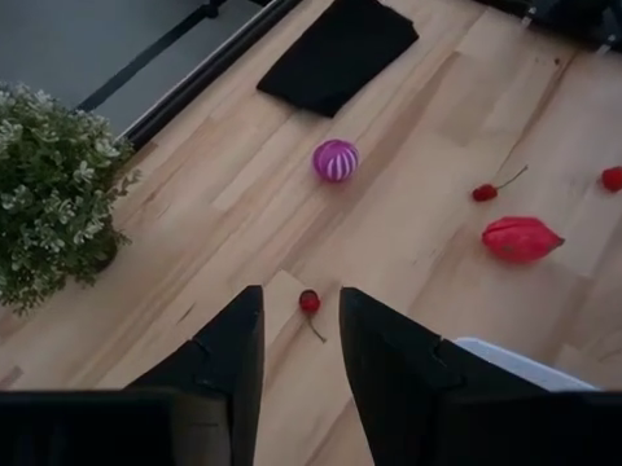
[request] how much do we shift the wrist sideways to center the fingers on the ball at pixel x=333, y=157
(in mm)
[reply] 68 millimetres right.
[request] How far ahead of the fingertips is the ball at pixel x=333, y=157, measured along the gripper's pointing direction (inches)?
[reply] Approx. 15.1 inches.
